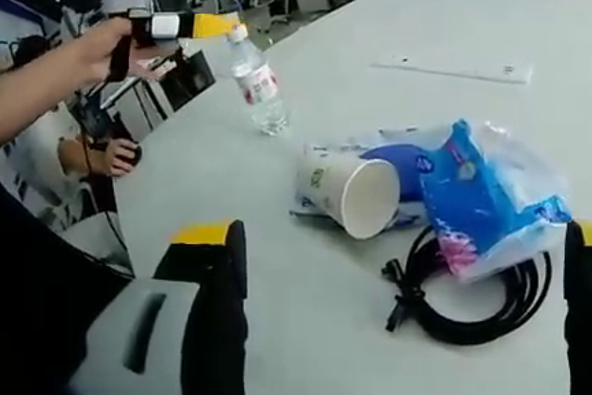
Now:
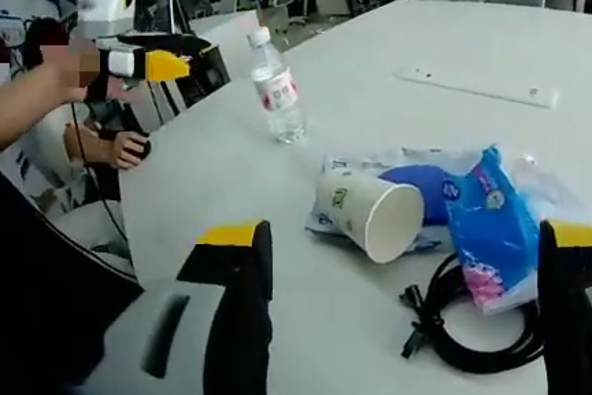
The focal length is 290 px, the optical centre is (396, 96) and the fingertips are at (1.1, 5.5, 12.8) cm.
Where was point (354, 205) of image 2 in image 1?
[330, 184]
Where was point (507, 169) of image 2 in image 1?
[476, 139]
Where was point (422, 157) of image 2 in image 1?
[399, 136]
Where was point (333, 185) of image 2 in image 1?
[311, 167]
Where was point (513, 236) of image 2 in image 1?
[484, 203]
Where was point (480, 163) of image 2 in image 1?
[451, 137]
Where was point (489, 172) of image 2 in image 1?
[460, 144]
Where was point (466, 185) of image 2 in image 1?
[439, 159]
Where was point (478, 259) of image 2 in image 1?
[453, 228]
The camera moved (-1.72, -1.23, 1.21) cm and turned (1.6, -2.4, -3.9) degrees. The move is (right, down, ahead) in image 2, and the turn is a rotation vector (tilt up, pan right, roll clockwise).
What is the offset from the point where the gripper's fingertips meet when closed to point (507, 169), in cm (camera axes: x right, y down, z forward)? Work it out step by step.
In image 1: (476, 139)
Lens distortion: too large to triangulate
Depth: about 21.6 cm
Right of the camera: about 8.9 cm
Down from the camera: about 5.9 cm
Offset = (right, down, depth) - fingertips = (8.9, 5.9, 21.6) - (1.1, 5.5, 12.8) = (7.8, 0.4, 8.8) cm
Between the fingers? no
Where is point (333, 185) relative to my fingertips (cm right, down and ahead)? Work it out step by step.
In image 1: (311, 167)
Lens distortion: too large to triangulate
Depth: about 25.0 cm
Right of the camera: about -5.7 cm
Down from the camera: about 8.1 cm
Offset = (right, down, depth) - fingertips = (-5.7, 8.1, 25.0) - (1.1, 5.5, 12.8) = (-6.8, 2.6, 12.2) cm
Between the fingers? no
